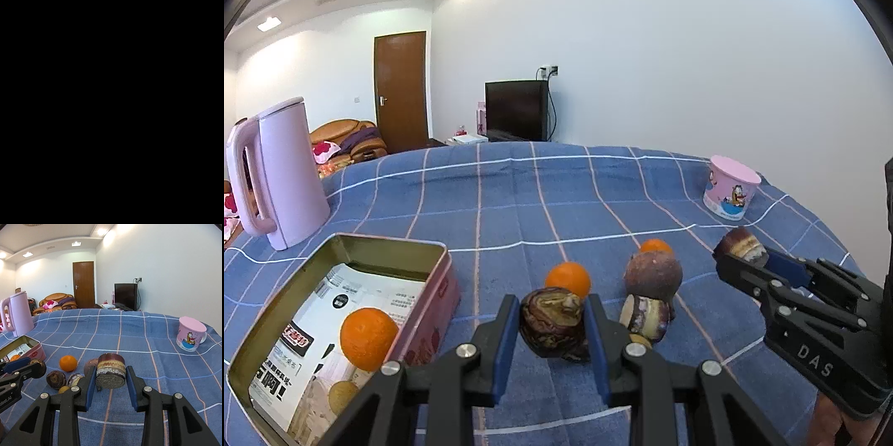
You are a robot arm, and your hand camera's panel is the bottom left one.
Along the camera's viewing axis, the cut striped chunk at (110, 371) is 3.9 in out.
Comparing point (45, 264) and point (138, 399), the smaller distance from the camera belongs to point (138, 399).
The estimated depth of point (83, 411) from the camera is 2.4 in.
The picture puts point (95, 321) at a depth of 15.9 in.
Point (38, 413) appears at a camera distance of 1.6 in.
Relative to the camera, point (81, 321) sits at a depth of 16.2 in.
Measured from the camera, point (65, 285) is 140.7 in away.
The real-world distance between the cut striped chunk at (110, 371) and point (45, 264) is approximately 188.5 in.
